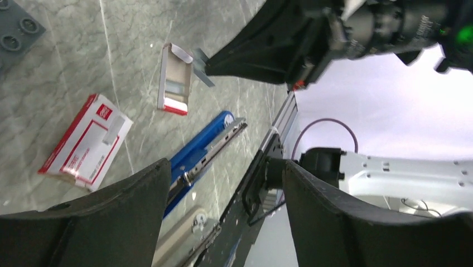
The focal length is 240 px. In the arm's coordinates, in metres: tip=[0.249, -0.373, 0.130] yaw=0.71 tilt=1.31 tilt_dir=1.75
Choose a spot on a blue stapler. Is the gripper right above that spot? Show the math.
Blue stapler: at (191, 161)
Where the gripper would land: (117, 160)
Offset right in the picture ≈ 0.082 m
Offset up in the picture ≈ -0.001 m
Picture right, in the arm's axes = (cos(yaw), sin(yaw)) = (cos(0.71), sin(0.71)) = (0.758, 0.652)
Picture up, in the arm's axes = (-sin(yaw), cos(yaw)) = (-0.652, 0.758)
Move = offset right × picture right + offset up × picture up = 0.082 × (0.758, 0.652) + (-0.001) × (-0.652, 0.758) = (0.063, 0.053) m
Goal = tip + move = (0.249, -0.373) + (0.063, 0.053) = (0.312, -0.320) m
Length of the move = √(0.063² + 0.053²) = 0.082 m
Lined up (within 0.02 m)? 0.082 ≥ 0.02, so no
